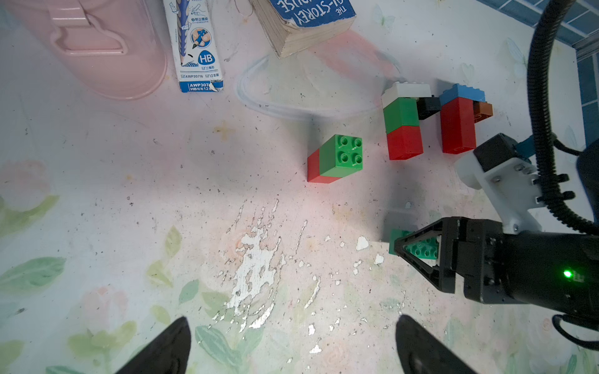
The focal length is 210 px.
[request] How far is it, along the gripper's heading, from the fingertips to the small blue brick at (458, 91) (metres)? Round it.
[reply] about 0.31 metres
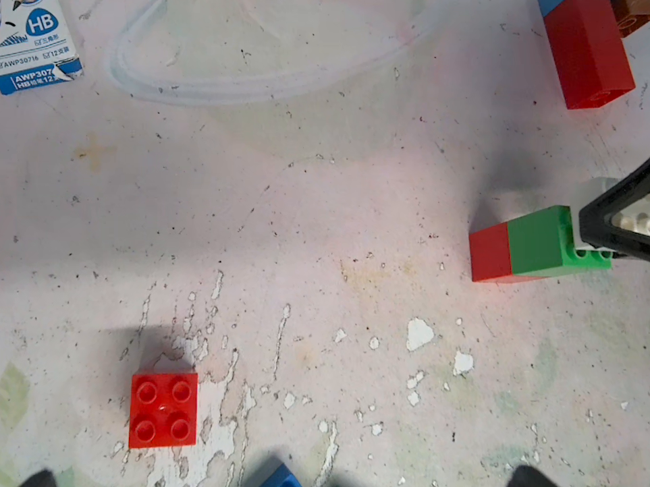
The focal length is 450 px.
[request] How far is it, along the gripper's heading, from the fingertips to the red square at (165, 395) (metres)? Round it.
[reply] about 0.10 metres
